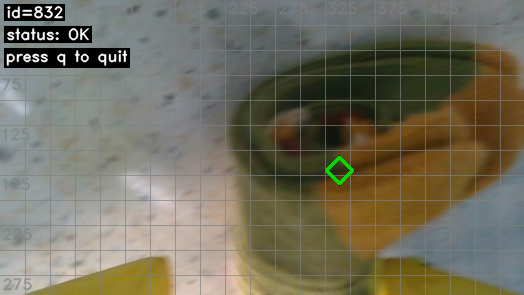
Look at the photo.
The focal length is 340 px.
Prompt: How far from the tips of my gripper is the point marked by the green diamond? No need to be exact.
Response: ~35 mm

